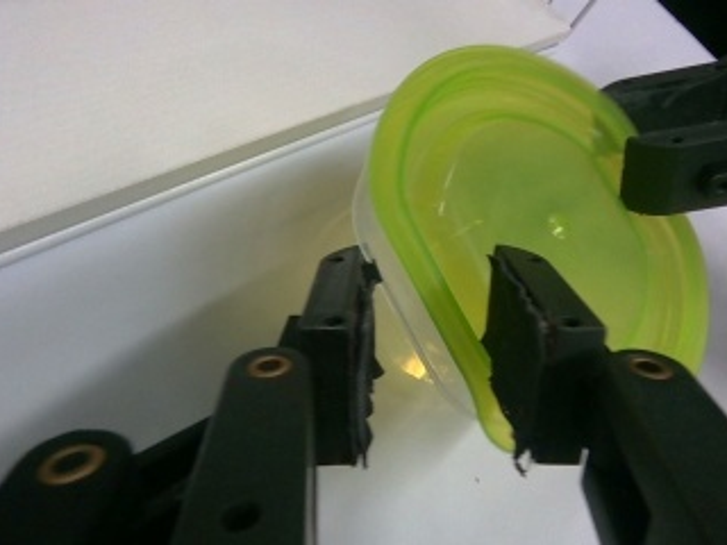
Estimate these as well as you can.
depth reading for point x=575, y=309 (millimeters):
76
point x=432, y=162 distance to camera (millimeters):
122
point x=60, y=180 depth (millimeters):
132
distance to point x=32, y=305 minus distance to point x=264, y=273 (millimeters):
-28
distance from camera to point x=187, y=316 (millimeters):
142
